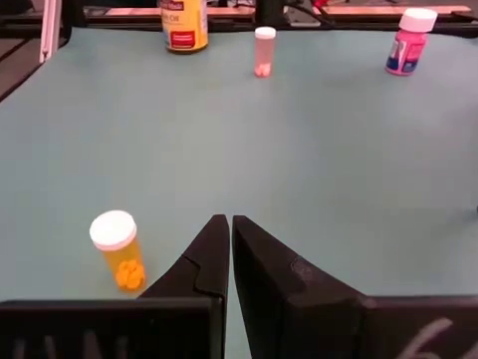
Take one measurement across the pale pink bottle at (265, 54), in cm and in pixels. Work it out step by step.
Physical size ≈ 6.5 cm
Edges: (265, 27), (265, 77)
Size in pixels = 77 - 27 = 50 px
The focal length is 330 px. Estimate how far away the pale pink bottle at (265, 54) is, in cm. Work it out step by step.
Distance from the camera = focal length · physical size / size in pixels = 330 · 6.5 / 50 = 42.9 cm
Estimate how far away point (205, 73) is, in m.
0.480
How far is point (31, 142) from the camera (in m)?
0.368
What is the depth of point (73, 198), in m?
0.299
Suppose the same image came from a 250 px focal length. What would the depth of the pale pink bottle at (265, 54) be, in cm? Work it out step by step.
Distance from the camera = focal length · physical size / size in pixels = 250 · 6.5 / 50 = 32.5 cm
